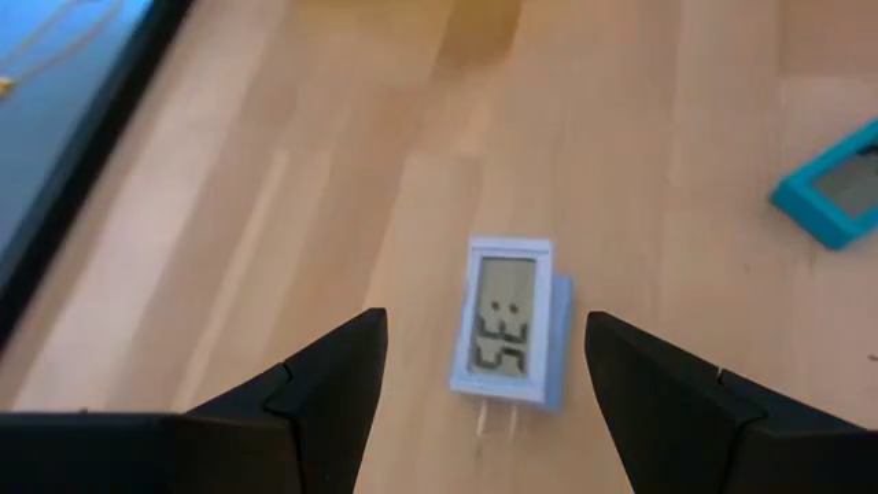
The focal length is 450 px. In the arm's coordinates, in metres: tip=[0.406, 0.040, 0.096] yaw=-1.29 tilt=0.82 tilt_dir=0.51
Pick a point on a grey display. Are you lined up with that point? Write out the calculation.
Grey display: at (508, 330)
Where the gripper would land if lowered straight down: (510, 372)
Error right in the picture ≈ 0.000 m
Error up in the picture ≈ 0.016 m
Picture right, in the arm's axes = (cos(yaw), sin(yaw)) = (cos(-1.29), sin(-1.29)) = (0.277, -0.961)
Picture up, in the arm's axes = (-sin(yaw), cos(yaw)) = (0.961, 0.277)
Move = error right * picture right + error up * picture up = 0.000 * (0.277, -0.961) + 0.016 * (0.961, 0.277) = (0.015, 0.004) m
Goal = tip + move = (0.406, 0.040) + (0.015, 0.004) = (0.421, 0.044) m
Distance to move = sqrt(0.015^2 + 0.004^2) = 0.016 m
Lined up (within 0.02 m)? 0.016 < 0.02, so yes
